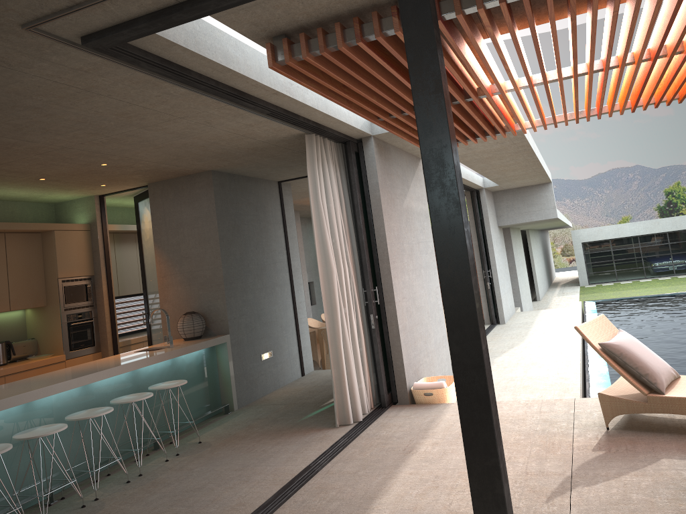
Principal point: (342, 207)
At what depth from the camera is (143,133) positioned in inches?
208

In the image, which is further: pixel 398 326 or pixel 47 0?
pixel 398 326

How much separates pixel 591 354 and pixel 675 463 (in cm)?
564

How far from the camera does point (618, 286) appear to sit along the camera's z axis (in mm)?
26392

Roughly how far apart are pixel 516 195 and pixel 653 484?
12.2 meters

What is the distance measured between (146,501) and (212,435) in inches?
66.0

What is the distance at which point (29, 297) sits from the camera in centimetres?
734

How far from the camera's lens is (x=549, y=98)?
17.0ft

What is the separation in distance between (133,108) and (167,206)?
3.29m

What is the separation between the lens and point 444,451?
473cm

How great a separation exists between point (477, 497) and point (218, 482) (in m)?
3.08

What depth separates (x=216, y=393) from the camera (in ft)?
23.2

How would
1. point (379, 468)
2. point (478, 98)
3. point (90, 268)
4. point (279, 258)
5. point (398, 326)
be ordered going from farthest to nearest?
point (279, 258) > point (90, 268) > point (398, 326) > point (478, 98) > point (379, 468)

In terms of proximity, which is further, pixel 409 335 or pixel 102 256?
pixel 102 256

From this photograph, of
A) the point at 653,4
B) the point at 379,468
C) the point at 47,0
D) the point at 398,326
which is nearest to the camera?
the point at 47,0

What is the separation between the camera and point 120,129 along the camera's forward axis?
200 inches

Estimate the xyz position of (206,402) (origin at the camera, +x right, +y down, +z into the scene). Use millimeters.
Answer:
(-1585, 2271, 6882)

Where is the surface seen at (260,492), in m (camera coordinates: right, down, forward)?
(-0.60, 2.08, 4.31)

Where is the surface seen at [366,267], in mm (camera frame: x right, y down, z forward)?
(251, 653, 6431)

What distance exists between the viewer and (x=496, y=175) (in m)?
12.1

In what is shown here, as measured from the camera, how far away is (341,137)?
636cm

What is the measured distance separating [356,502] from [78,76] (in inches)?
130
